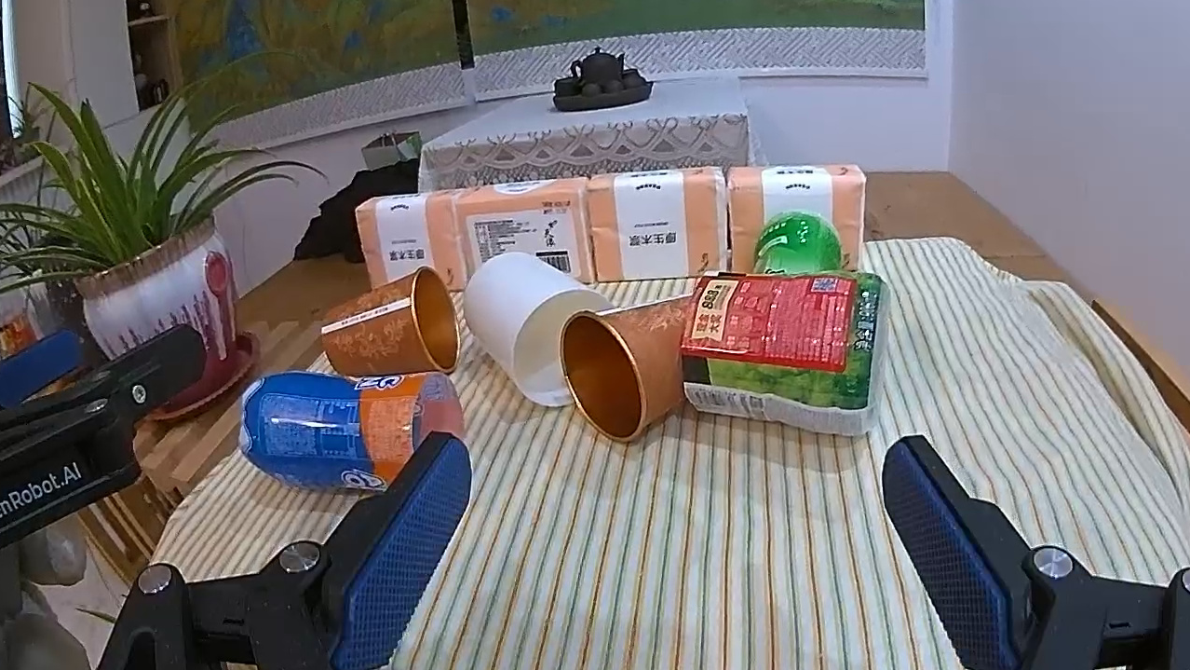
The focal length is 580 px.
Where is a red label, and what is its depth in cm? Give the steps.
Position in the image: (756, 318)
Edge pixels: (693, 307), (849, 325)
Size in pixels = sqrt((849 - 693)^2 + (325 - 307)^2) = 157 px
True size ≈ 7.8 cm
Depth = focal length * true size / size in pixels = 580 * 7.8 / 157 = 28.8 cm
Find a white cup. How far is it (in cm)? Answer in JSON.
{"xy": [519, 301], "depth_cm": 32.1}
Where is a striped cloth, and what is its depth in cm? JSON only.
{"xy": [705, 595], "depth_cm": 21.5}
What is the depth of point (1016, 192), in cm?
130.5
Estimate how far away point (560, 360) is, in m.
0.33
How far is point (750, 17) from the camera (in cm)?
162.4
